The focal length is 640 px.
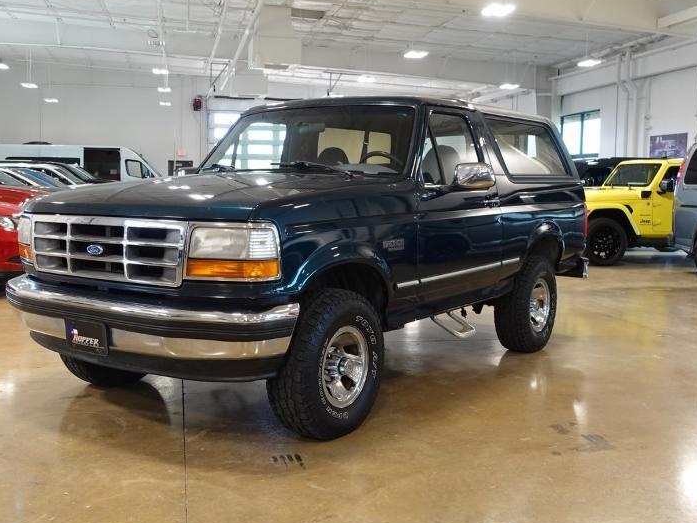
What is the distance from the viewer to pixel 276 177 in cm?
356

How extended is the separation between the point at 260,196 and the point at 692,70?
1847cm

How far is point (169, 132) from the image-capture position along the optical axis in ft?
87.2

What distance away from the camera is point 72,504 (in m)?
2.67

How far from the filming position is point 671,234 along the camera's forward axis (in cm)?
1022

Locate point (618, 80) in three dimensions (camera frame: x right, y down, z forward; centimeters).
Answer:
(848, -570, 2019)

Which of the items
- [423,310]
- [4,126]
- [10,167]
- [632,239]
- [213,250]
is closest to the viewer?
[213,250]

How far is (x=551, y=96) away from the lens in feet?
77.8

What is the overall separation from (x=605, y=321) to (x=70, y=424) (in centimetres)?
511

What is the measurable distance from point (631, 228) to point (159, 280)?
9.49 m

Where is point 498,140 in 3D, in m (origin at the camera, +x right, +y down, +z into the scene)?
(1.10, -0.89, 4.72)

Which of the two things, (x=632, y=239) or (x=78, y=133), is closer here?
(x=632, y=239)

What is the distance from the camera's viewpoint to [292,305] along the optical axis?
115 inches

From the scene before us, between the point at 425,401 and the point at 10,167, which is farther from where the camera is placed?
the point at 10,167

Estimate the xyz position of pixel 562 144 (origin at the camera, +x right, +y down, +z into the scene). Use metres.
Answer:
(1.86, -1.02, 5.60)

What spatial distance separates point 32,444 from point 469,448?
7.39 ft

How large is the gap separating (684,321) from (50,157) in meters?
20.0

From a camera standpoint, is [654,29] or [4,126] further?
[4,126]

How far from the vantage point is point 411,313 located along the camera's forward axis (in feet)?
12.6

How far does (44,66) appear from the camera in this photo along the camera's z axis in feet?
80.8

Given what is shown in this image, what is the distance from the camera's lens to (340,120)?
4061 mm

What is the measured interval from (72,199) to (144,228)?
1.87 ft

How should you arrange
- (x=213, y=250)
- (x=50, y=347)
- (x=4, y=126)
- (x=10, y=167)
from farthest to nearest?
1. (x=4, y=126)
2. (x=10, y=167)
3. (x=50, y=347)
4. (x=213, y=250)
